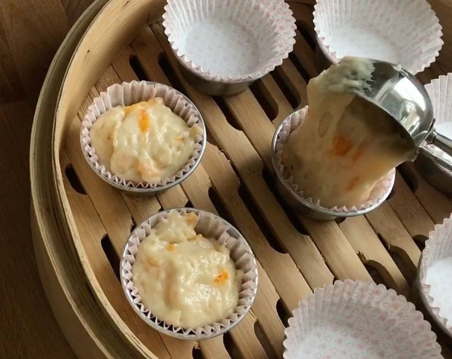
Camera distance of the filled cupcake liner seen at (208, 231)?
481 millimeters, roughly.
Planning a pinch grasp: is the filled cupcake liner seen at (208, 231) narrower than the 30 millimeters finger gap? Return a boolean.
false
